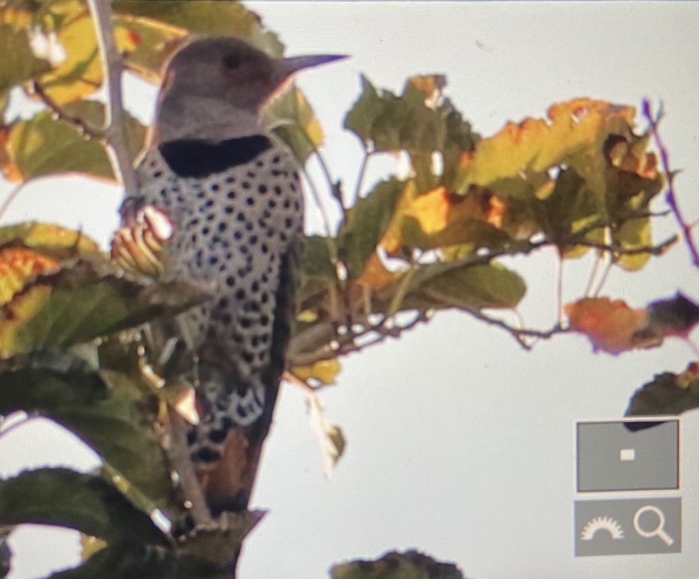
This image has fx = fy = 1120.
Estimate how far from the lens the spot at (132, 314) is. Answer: 444 millimetres
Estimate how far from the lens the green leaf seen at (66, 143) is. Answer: 485 millimetres
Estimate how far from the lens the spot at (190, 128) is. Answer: 483 millimetres
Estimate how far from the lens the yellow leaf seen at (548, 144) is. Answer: 509 millimetres
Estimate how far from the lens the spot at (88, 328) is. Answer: 445 millimetres
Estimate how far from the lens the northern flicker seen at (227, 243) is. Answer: 478 millimetres
